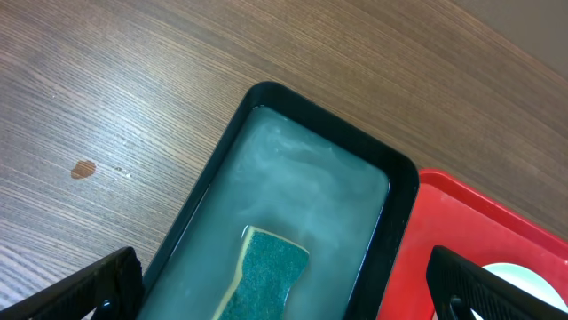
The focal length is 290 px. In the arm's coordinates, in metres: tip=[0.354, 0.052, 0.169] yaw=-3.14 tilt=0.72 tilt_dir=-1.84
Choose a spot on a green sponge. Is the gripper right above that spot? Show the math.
Green sponge: pixel (272, 258)
Spot straight below the gripper: (238, 241)
Error right in the image: about 0.027 m
Error up in the image: about -0.013 m
Image right, in the arm's axes = (cos(yaw), sin(yaw)) = (cos(-3.14), sin(-3.14)) = (-1.000, -0.002)
Image up, in the arm's axes = (-sin(yaw), cos(yaw)) = (0.002, -1.000)
Move = error right * image right + error up * image up = 0.027 * (-1.000, -0.002) + (-0.013) * (0.002, -1.000) = (-0.027, 0.013) m
Target = tip + move = (0.354, 0.052) + (-0.027, 0.013) = (0.327, 0.065) m
Distance to move = sqrt((-0.027)^2 + 0.013^2) = 0.030 m
Lined up (within 0.02 m)? 0.030 >= 0.02, so no
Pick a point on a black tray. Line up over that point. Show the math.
Black tray: pixel (269, 94)
Spot straight below the gripper: (238, 241)
Error right in the image: about 0.020 m
Error up in the image: about 0.136 m
Image right, in the arm's axes = (cos(yaw), sin(yaw)) = (cos(-3.14), sin(-3.14)) = (-1.000, -0.002)
Image up, in the arm's axes = (-sin(yaw), cos(yaw)) = (0.002, -1.000)
Move = error right * image right + error up * image up = 0.020 * (-1.000, -0.002) + 0.136 * (0.002, -1.000) = (-0.020, -0.136) m
Target = tip + move = (0.354, 0.052) + (-0.020, -0.136) = (0.334, -0.084) m
Distance to move = sqrt((-0.020)^2 + (-0.136)^2) = 0.137 m
Lined up before moving (within 0.02 m)? 0.137 >= 0.02, so no
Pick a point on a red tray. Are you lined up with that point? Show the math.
Red tray: pixel (460, 220)
Spot straight below the gripper: (238, 241)
Error right in the image: about 0.249 m
Error up in the image: about 0.022 m
Image right, in the arm's axes = (cos(yaw), sin(yaw)) = (cos(-3.14), sin(-3.14)) = (-1.000, -0.002)
Image up, in the arm's axes = (-sin(yaw), cos(yaw)) = (0.002, -1.000)
Move = error right * image right + error up * image up = 0.249 * (-1.000, -0.002) + 0.022 * (0.002, -1.000) = (-0.249, -0.022) m
Target = tip + move = (0.354, 0.052) + (-0.249, -0.022) = (0.105, 0.030) m
Distance to move = sqrt((-0.249)^2 + (-0.022)^2) = 0.250 m
Lined up (within 0.02 m)? 0.250 >= 0.02, so no
